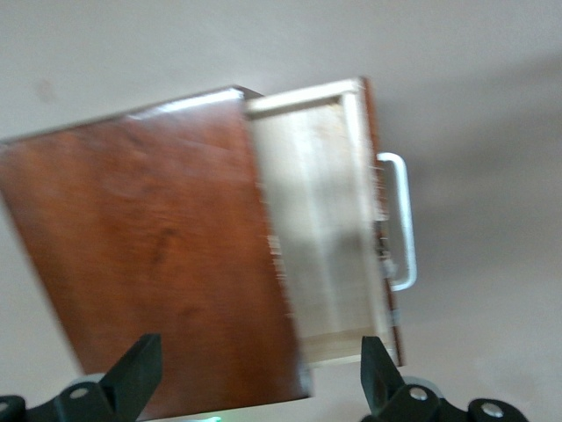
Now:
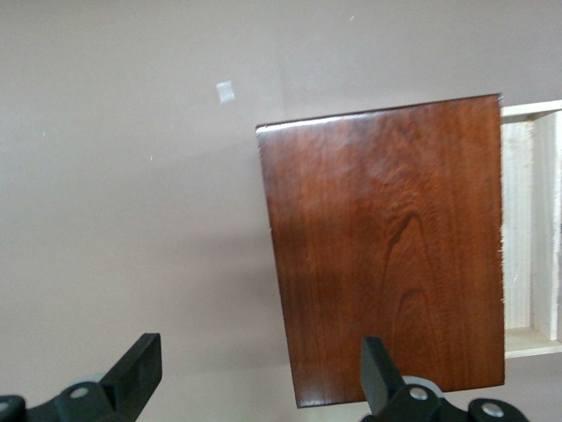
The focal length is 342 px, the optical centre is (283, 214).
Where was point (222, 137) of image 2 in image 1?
hidden
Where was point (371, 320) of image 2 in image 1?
hidden
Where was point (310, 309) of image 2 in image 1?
[89, 332]
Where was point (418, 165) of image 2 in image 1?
[161, 177]
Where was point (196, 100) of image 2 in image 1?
[18, 104]
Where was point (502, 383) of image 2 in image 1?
[306, 396]
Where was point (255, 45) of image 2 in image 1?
[65, 37]
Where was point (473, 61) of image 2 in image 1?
[308, 30]
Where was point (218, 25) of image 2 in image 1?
[19, 17]
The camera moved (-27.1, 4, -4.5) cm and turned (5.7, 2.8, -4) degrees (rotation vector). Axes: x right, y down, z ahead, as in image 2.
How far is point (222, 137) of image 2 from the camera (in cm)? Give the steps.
Match in image 1: hidden, so can't triangulate
Depth by eye ≈ 55.8 cm
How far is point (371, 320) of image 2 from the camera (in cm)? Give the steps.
Match in image 1: hidden, so can't triangulate
Depth by eye ≈ 39.1 cm
